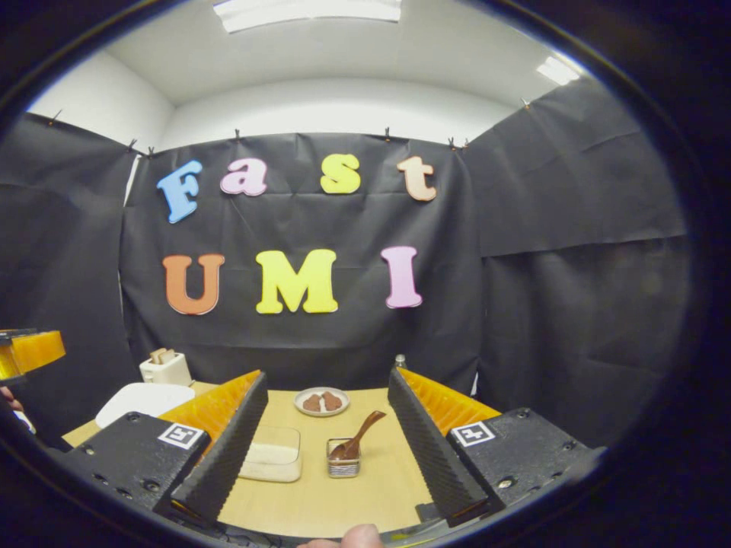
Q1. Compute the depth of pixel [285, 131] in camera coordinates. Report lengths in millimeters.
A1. 1141 millimeters

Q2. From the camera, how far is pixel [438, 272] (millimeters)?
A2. 1153 millimeters

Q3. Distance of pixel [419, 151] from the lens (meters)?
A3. 1.272 meters

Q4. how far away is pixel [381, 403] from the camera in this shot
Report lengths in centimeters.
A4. 78.1 centimeters

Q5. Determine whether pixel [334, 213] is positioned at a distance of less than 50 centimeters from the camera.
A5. no

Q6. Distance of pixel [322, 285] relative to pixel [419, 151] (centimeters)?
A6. 104.7 centimeters

